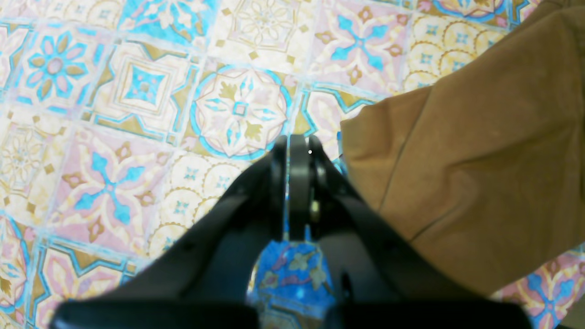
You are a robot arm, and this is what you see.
Query: How far does the camera sit from the surface at <551, 292>?
Result: Somewhere near 18.3 cm.
Query: Distance between the surface at <273, 289> and the surface at <448, 191> please
Result: I'd say 14.4 cm.
Query: How far is the surface at <273, 289> beyond the surface at <328, 177> as seen from the camera?
Result: Roughly 9.4 cm farther from the camera.
Query: Give the depth of the surface at <218, 68> relative to the camera.
Result: Approximately 22.3 cm.
Query: Does the gap between the lens and the surface at <448, 191> exceed 7.4 cm? (yes/no)
Result: Yes
Query: Camera distance of the surface at <96, 279>?
Result: The depth is 18.9 cm.
Query: The surface at <550, 266> is how far from the camera?
Result: Close to 18.6 cm.
